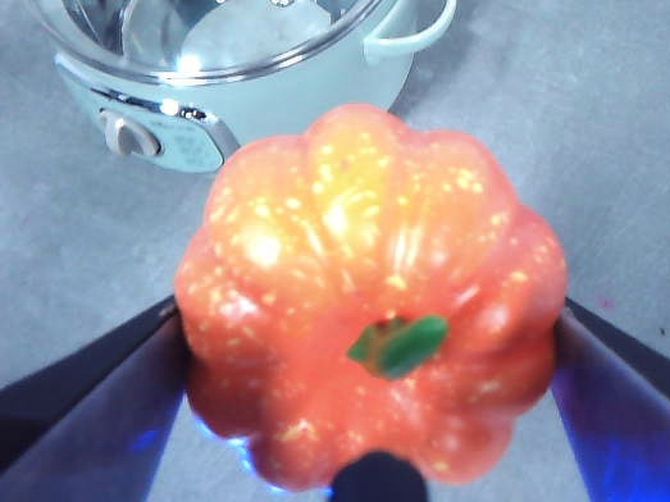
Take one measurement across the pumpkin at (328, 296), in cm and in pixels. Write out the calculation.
Real size ≈ 6.9 cm
Edge pixels: (179, 303), (565, 287)
Size in pixels = √((565 − 179)² + (303 − 287)²) = 386 px
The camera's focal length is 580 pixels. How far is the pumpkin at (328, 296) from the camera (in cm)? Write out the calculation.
Depth = focal length × real size ÷ size in pixels = 580 × 6.9 ÷ 386 = 10.4 cm
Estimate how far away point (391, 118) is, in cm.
11.6
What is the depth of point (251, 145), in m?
0.11
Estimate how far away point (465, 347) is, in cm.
9.8
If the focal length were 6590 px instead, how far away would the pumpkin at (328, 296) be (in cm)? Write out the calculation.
Depth = focal length × real size ÷ size in pixels = 6590 × 6.9 ÷ 386 = 117.8 cm
